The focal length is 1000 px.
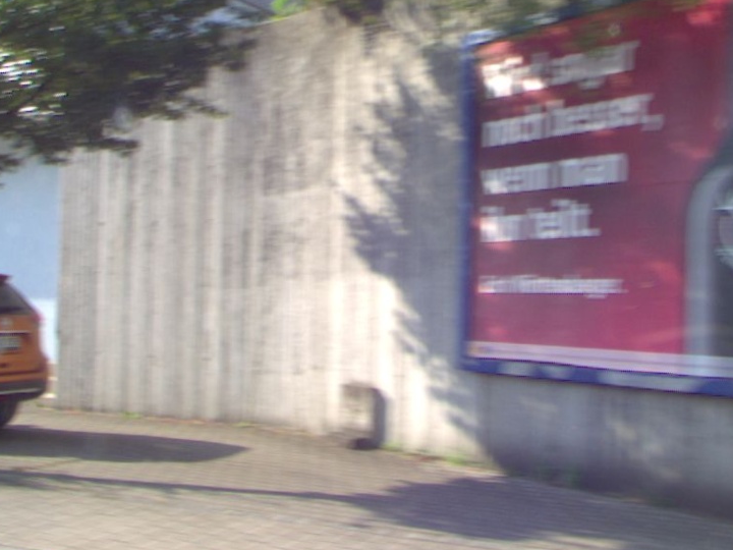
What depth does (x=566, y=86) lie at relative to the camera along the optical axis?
7653 millimetres

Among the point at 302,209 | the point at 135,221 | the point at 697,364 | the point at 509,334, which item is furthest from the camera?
the point at 135,221

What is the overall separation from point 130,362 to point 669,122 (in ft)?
24.5

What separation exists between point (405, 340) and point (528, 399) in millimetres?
1634

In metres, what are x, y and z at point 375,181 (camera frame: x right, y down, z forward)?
(0.08, -0.88, 9.75)

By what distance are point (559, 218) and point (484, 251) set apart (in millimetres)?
876

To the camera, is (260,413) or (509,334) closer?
(509,334)

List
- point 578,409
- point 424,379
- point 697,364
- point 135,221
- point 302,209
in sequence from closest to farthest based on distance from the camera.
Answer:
point 697,364, point 578,409, point 424,379, point 302,209, point 135,221

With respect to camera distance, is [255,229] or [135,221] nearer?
[255,229]

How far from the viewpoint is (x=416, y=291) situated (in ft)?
30.0

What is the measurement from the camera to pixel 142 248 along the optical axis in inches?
478

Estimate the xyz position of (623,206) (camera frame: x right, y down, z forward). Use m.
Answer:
(1.84, -0.48, 7.20)

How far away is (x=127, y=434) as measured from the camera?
34.2 ft

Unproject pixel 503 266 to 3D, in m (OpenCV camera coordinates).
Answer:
(1.11, -0.06, 8.20)

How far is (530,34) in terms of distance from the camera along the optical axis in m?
6.82

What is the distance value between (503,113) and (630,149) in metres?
1.34

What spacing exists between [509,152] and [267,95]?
3977 millimetres

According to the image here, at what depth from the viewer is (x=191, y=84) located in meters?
7.91

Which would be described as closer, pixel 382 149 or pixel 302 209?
pixel 382 149

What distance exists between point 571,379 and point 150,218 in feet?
21.0

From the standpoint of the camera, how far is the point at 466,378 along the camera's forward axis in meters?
8.57

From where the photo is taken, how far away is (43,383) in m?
10.1

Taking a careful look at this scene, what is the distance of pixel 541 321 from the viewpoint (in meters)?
7.83
